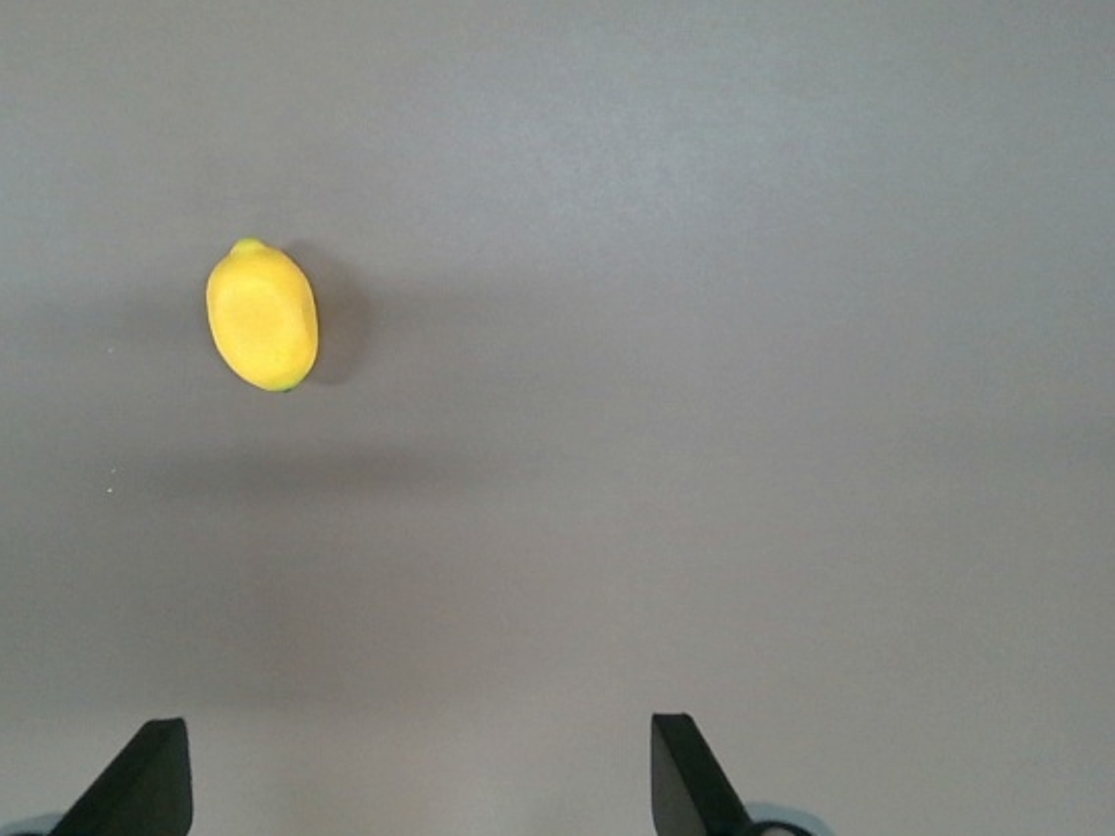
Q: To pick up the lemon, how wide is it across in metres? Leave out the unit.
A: 0.06
